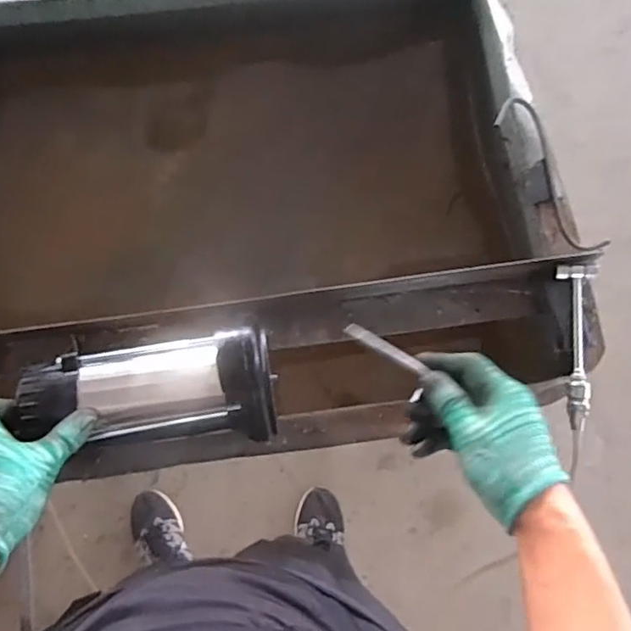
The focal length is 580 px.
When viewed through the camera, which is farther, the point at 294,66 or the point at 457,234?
the point at 457,234

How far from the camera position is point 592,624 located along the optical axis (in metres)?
0.389

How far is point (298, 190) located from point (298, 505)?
808 mm

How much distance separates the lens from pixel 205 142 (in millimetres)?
803

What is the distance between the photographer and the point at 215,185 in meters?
0.814

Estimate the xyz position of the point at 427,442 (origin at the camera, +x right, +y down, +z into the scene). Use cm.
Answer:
(9.5, 10.8, 49.9)

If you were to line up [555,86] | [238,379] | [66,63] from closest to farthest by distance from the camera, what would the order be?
[238,379], [66,63], [555,86]

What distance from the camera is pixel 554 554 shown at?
414mm

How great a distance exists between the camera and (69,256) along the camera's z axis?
30.47 inches

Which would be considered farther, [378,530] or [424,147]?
[378,530]

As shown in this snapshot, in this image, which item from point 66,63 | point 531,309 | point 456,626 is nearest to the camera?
point 531,309

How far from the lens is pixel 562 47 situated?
1.623 m

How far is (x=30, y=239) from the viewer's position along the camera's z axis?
2.480 ft

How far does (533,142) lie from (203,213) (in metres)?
0.436

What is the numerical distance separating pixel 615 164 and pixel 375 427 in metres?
1.339

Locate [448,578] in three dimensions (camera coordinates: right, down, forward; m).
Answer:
(0.300, 0.600, 1.341)

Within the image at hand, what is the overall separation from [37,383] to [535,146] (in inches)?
23.88

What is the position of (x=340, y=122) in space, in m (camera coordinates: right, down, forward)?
(0.035, -0.281, 0.856)

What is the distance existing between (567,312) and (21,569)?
1.102 metres

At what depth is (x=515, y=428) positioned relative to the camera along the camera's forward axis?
0.444 m

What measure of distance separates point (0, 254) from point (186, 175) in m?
0.268

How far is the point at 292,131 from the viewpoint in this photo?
0.838 metres

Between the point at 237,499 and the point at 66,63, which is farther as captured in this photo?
the point at 237,499
